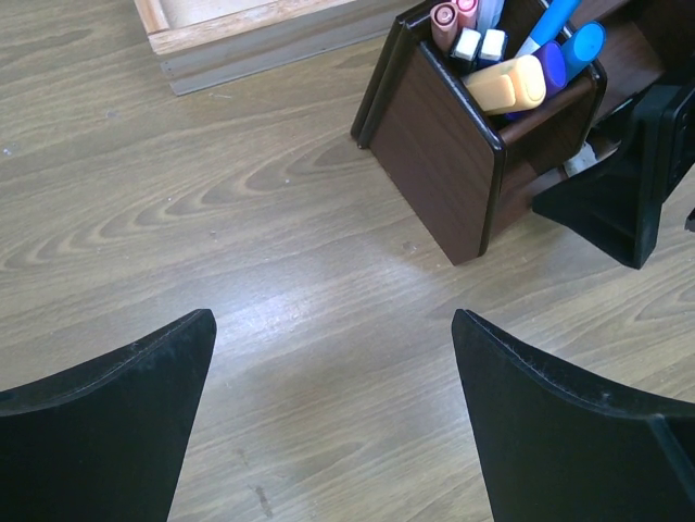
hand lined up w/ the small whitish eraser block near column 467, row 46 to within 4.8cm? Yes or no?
No.
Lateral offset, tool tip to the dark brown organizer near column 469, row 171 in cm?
Right by 7.4cm.
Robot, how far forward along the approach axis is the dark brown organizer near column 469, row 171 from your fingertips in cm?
11.5cm.
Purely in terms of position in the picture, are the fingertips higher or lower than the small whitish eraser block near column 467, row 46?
Lower.
